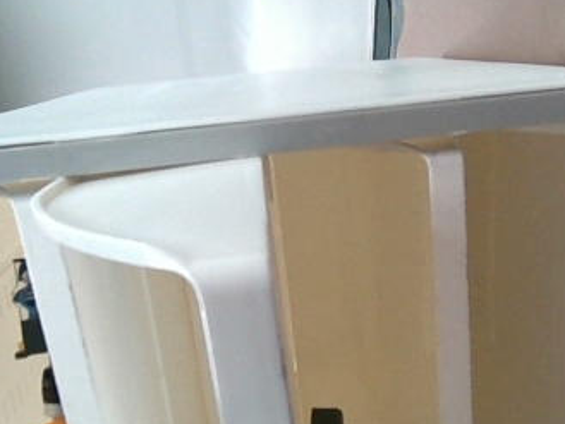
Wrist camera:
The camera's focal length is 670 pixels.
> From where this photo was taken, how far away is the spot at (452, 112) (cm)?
20.6 centimeters.
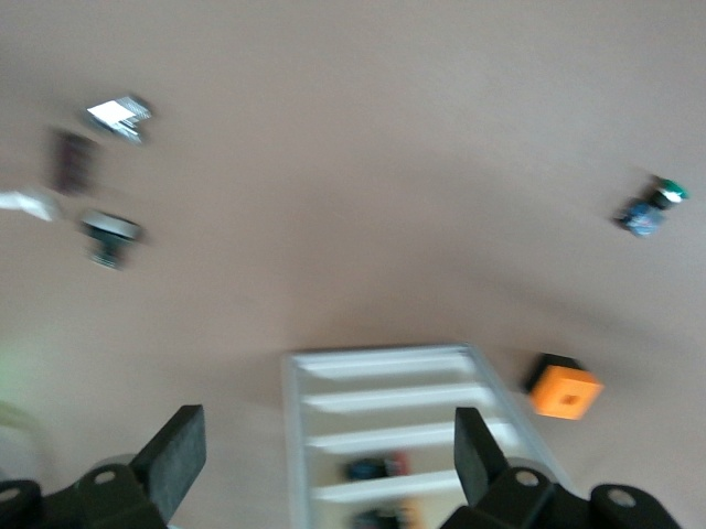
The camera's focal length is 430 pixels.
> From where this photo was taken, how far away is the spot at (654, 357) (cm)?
74.9 centimeters.
